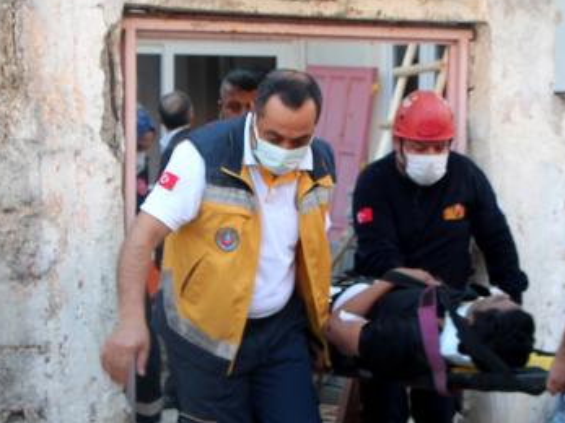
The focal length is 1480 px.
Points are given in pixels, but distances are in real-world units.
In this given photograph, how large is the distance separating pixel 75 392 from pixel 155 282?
57.6 inches

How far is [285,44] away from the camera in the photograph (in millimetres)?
11980

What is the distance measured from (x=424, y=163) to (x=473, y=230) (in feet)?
1.32

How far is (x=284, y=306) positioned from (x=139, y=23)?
1205mm

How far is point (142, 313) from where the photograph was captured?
4.44 meters

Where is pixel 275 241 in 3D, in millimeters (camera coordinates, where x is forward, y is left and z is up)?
(4854, 21, -99)

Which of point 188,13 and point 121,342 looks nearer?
point 121,342

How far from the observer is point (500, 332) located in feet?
16.1

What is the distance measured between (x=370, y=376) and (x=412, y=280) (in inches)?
16.0

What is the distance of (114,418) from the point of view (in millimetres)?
5276

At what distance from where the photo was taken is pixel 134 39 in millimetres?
5429

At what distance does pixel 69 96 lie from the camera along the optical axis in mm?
5146

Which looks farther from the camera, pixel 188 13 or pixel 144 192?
pixel 144 192

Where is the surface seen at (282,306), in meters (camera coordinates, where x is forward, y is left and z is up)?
(4.88, 0.00, -0.31)

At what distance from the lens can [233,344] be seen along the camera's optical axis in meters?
4.73

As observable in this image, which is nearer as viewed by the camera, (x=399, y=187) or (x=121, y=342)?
(x=121, y=342)

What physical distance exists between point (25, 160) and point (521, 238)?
2.21 meters

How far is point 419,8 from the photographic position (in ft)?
19.4

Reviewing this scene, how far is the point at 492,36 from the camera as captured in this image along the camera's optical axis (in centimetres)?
608

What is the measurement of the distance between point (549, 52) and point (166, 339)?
221 cm

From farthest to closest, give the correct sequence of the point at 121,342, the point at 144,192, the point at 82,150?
the point at 144,192 → the point at 82,150 → the point at 121,342

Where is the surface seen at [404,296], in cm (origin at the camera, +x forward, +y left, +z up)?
(516, -43, -30)

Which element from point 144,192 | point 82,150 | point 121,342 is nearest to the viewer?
point 121,342
